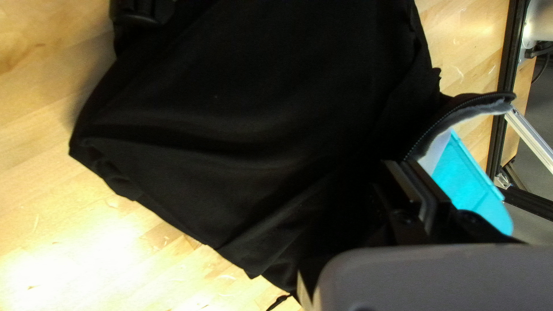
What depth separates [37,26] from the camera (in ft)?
0.666

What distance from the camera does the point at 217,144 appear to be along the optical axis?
0.170 m

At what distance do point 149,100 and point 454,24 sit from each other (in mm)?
497

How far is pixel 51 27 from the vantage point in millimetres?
207

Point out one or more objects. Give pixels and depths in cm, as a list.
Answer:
- backpack (242, 115): 17.0 cm

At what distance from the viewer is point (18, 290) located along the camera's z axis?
255 millimetres

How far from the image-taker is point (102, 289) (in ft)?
0.975

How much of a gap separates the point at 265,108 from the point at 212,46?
0.158 ft

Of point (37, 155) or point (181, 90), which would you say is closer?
point (181, 90)

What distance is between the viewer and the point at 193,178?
0.170 metres

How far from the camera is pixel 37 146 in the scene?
0.743 ft

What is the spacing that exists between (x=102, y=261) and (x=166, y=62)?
8.50 inches

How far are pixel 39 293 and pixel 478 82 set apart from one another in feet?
2.396

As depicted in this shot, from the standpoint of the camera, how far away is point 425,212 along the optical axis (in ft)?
0.397

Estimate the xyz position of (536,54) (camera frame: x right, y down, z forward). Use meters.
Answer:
(0.511, -0.211, 0.591)

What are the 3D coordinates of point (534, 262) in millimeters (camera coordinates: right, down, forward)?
(65, 25, 76)

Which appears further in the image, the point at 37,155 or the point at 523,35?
the point at 523,35
